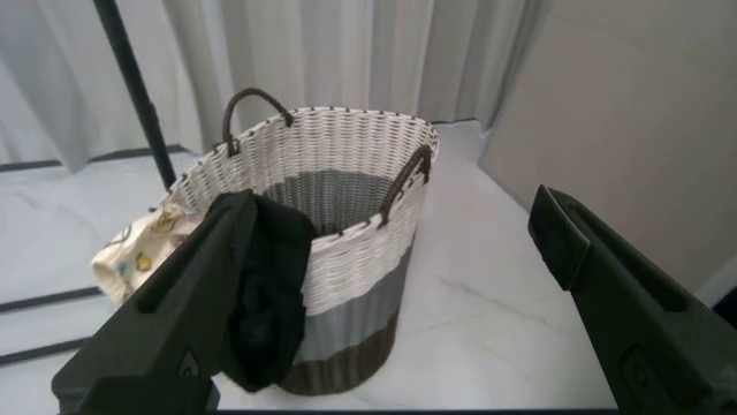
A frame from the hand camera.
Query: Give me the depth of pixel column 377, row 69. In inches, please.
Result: 55.1
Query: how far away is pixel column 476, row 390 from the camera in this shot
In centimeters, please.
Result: 78.3
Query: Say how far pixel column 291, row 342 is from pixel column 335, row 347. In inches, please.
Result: 7.6
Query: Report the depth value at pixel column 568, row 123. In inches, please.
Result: 42.7
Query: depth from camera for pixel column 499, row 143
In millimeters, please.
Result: 1343
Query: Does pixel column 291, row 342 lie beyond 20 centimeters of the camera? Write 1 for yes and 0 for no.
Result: 1
